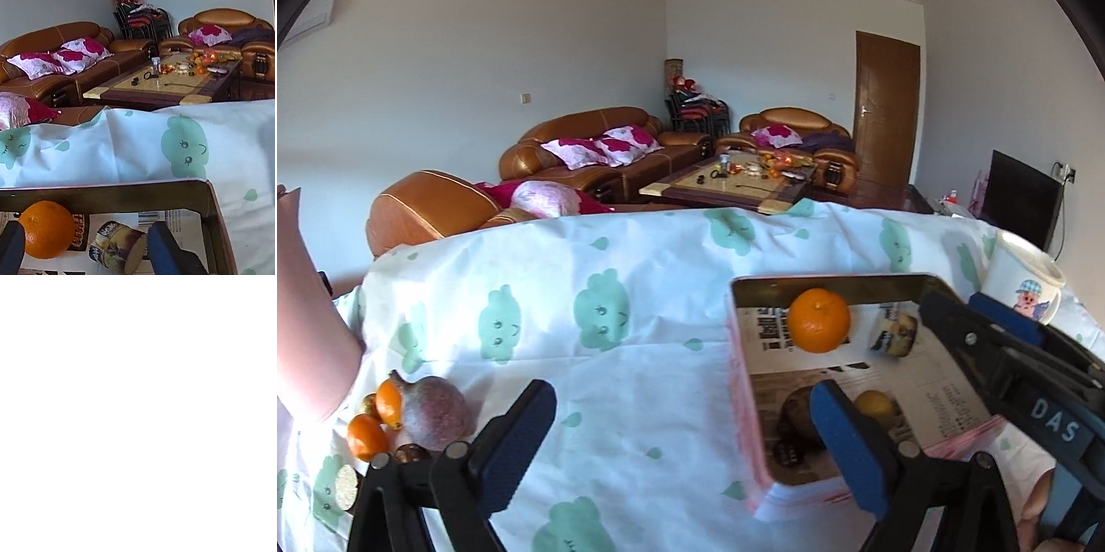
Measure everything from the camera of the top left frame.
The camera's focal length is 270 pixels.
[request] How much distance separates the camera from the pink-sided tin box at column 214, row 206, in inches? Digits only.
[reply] 6.8
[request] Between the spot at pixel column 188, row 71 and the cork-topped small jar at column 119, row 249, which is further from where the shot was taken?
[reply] spot at pixel column 188, row 71
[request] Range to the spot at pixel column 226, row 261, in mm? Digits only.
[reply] 134
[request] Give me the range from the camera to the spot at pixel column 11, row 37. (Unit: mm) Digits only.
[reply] 2644
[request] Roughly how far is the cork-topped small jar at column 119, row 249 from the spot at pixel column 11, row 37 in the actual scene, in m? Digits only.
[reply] 3.074
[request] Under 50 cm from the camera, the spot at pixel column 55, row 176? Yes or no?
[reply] Yes.
